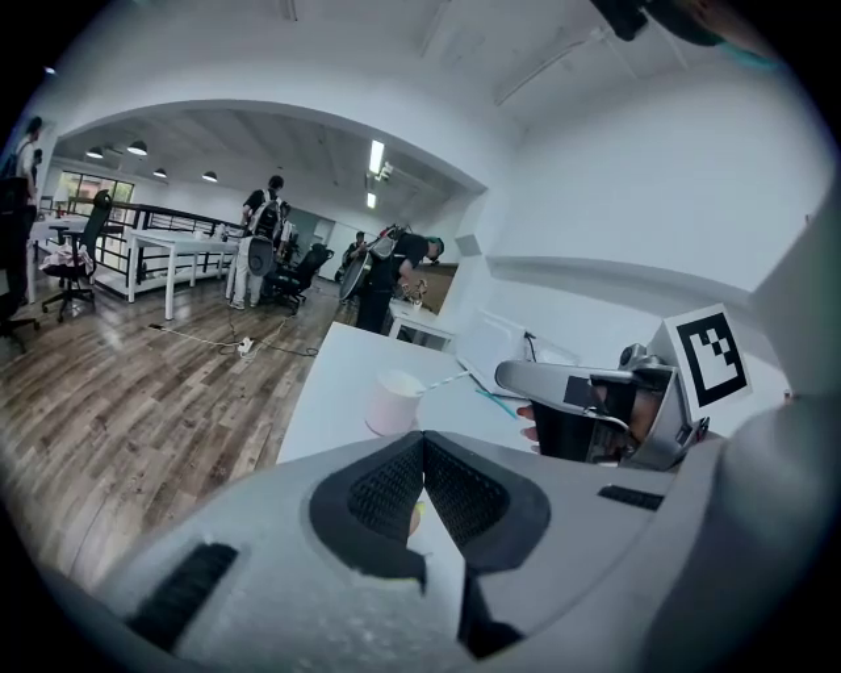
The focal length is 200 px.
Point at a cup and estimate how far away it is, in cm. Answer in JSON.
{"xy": [394, 404], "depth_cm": 29.1}
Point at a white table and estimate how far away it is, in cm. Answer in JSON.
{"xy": [329, 396], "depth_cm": 35.1}
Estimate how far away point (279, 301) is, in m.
2.791
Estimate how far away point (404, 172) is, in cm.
286.3
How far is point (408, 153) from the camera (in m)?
1.418
